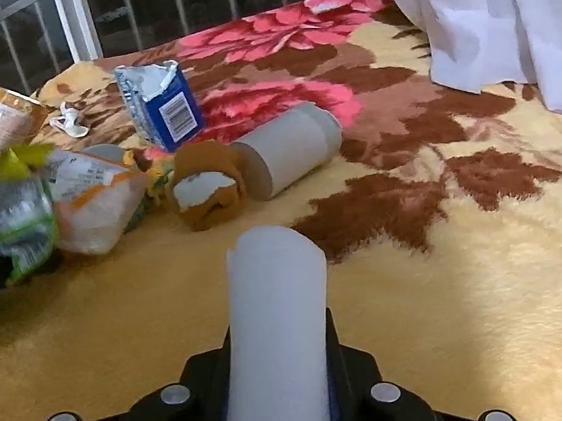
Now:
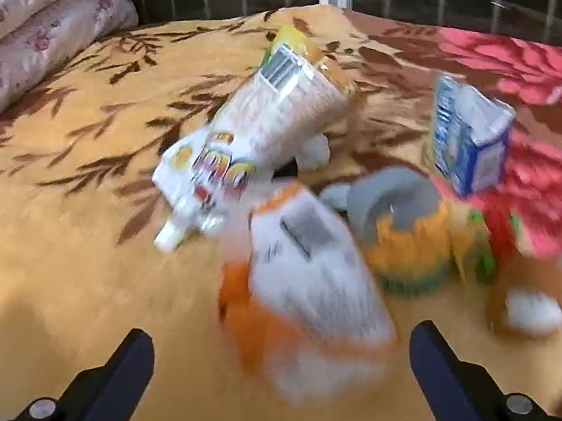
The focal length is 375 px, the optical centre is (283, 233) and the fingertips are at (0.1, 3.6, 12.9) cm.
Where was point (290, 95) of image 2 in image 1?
out of view
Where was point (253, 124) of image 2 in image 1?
out of view
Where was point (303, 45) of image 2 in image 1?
out of view
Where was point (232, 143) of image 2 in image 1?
out of view
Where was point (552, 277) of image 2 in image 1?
[207, 156]
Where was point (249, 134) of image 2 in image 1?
out of view
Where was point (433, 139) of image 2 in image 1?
[133, 119]
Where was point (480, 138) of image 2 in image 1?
[151, 95]
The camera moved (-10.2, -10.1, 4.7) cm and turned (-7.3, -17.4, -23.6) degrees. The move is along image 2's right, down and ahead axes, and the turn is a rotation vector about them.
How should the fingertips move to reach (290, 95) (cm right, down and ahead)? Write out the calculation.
In image 1: out of view, so can't triangulate
Depth ≈ 20.0 cm
Right of the camera ≈ 0.4 cm
Down from the camera ≈ -7.8 cm
From the fingertips = (right, down, depth) - fingertips = (0.4, -7.8, 20.0) - (0.1, 3.6, 12.9) = (0.3, -11.4, 7.1) cm
Between the fingers? no
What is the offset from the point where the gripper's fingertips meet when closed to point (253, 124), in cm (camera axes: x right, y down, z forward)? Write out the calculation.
In image 1: out of view, so can't triangulate
Depth ≈ 21.0 cm
Right of the camera ≈ -1.7 cm
Down from the camera ≈ -6.4 cm
From the fingertips = (right, down, depth) - fingertips = (-1.7, -6.4, 21.0) - (0.1, 3.6, 12.9) = (-1.8, -10.0, 8.1) cm
Between the fingers? no
